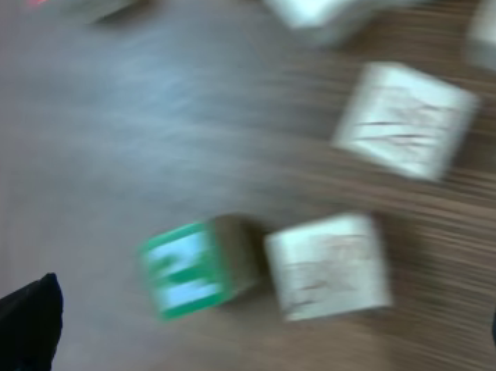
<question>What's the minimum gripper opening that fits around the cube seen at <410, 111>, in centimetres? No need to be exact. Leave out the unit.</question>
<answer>4</answer>
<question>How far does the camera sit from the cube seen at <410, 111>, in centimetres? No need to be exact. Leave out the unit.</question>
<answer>14</answer>
